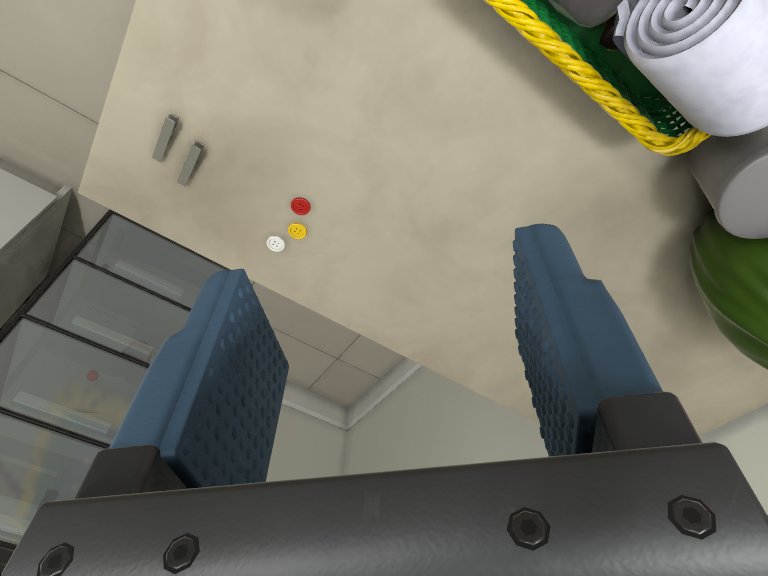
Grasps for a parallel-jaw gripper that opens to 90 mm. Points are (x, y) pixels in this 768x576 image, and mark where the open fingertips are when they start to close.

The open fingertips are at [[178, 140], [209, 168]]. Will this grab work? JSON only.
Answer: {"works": true}

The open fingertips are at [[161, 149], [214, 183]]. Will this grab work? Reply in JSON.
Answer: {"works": false, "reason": "blocked"}

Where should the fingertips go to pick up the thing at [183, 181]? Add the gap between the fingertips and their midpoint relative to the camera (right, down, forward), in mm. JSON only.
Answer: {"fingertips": [[175, 156], [204, 173]], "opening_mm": 31, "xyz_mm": [-196, -125, 501]}

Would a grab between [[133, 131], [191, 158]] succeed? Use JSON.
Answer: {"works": false, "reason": "blocked"}

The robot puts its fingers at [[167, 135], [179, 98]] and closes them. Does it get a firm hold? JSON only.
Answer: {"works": false, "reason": "finger_hits_object"}

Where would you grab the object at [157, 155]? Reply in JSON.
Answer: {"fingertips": [[149, 129], [180, 148]]}

